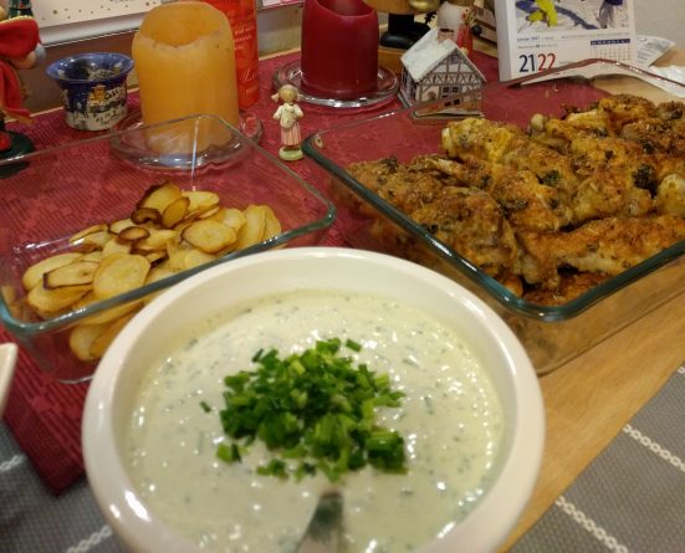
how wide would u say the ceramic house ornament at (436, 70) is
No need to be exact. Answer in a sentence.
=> Width-wise, the ceramic house ornament at (436, 70) comes in at 7 cm.
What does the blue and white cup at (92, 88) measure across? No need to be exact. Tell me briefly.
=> The blue and white cup at (92, 88) measures 7 cm across.
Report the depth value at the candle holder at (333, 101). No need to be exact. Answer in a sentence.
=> The candle holder at (333, 101) appears at a camera distance of 95 cm.
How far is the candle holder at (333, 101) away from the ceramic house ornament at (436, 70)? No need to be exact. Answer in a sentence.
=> In the real scene, the candle holder at (333, 101) and the ceramic house ornament at (436, 70) are separated by 11 cm, point to point.
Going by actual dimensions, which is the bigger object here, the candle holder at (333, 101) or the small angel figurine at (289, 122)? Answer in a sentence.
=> If the candle holder at (333, 101) and the small angel figurine at (289, 122) were placed side by side, the bigger would be the candle holder.
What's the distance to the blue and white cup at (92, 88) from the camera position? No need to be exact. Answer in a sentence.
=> From the lens, the blue and white cup at (92, 88) is about 85 cm away.
